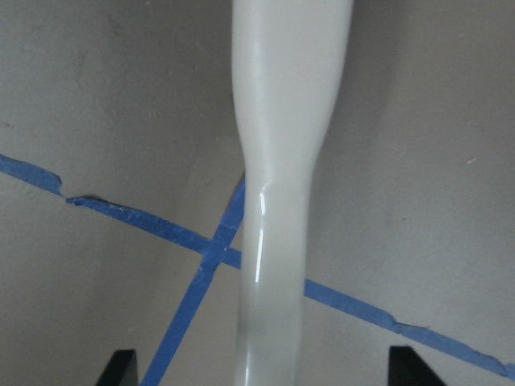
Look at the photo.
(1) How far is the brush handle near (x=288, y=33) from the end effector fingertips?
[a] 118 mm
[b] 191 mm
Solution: [a]
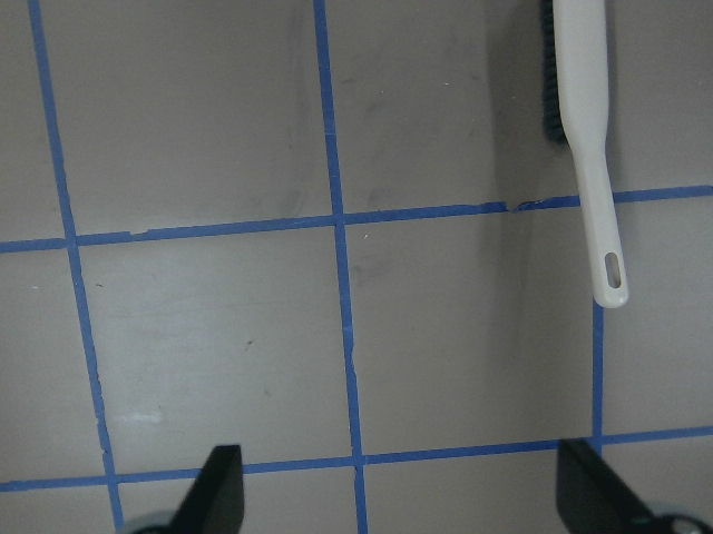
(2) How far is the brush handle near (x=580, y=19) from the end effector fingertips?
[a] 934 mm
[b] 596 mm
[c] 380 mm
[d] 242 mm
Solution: [c]
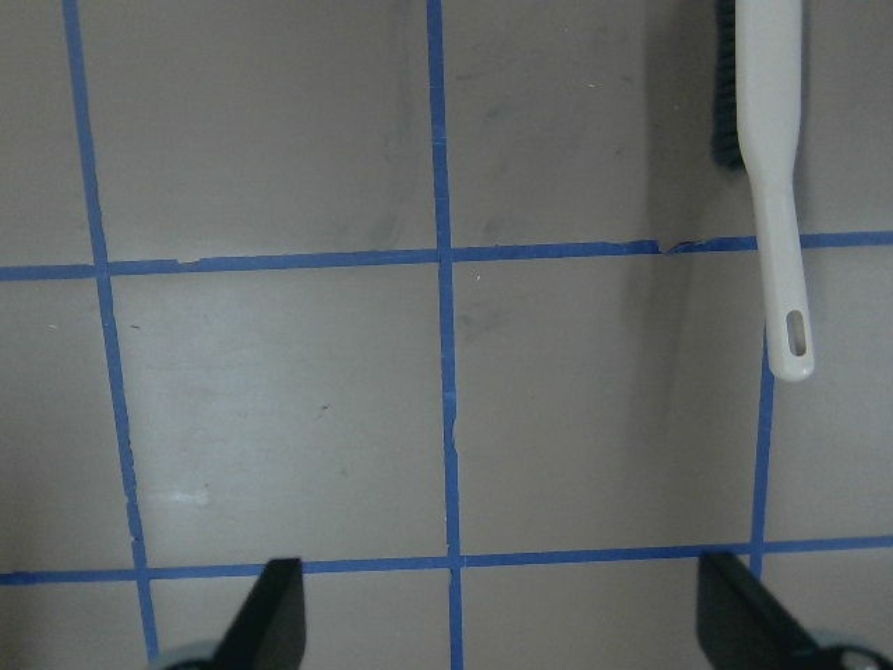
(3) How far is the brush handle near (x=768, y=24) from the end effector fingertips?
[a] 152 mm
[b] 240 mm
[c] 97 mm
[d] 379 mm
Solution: [d]
